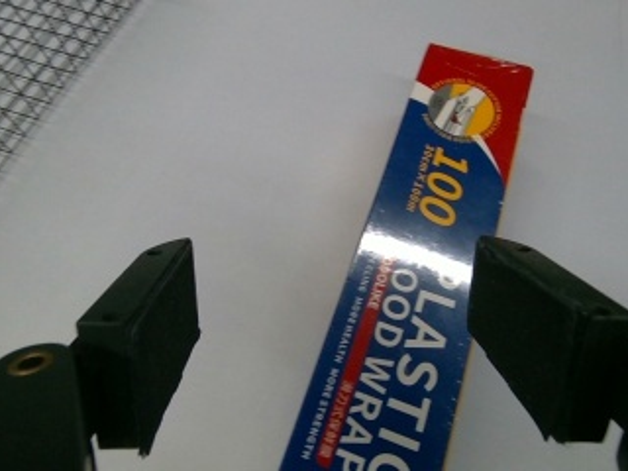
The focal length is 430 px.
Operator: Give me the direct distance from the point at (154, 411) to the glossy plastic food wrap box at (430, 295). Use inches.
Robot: Approx. 4.6 inches
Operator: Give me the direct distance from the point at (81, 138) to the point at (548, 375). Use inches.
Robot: Approx. 10.5 inches
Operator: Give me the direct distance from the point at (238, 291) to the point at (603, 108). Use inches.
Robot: Approx. 9.7 inches
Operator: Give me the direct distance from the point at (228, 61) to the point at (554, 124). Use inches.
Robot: Approx. 8.1 inches
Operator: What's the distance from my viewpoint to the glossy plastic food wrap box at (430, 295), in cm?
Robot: Approx. 16.5 centimetres
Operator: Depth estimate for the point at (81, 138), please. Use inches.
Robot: Approx. 9.9 inches
